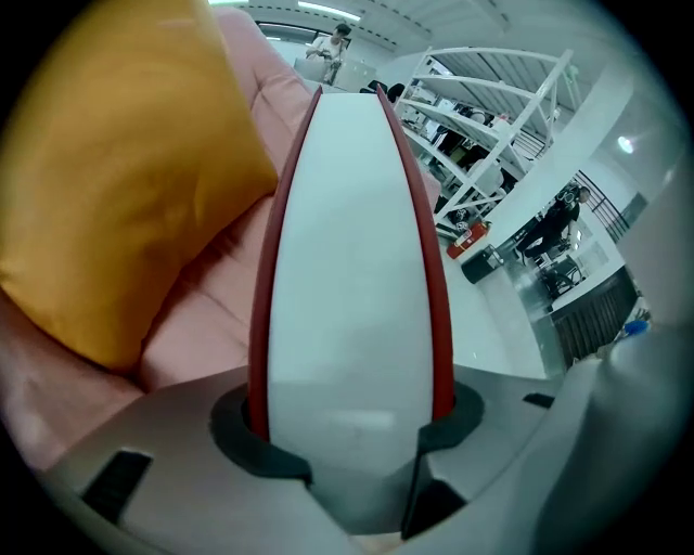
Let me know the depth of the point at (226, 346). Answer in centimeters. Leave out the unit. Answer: 17.1
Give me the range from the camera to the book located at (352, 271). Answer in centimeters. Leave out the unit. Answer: 6.5
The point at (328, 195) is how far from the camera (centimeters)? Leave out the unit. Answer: 7.4
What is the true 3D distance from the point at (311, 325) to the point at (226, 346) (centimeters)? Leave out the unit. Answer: 19.0
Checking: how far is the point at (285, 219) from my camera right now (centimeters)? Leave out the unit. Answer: 7.4
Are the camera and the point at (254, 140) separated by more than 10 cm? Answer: Yes
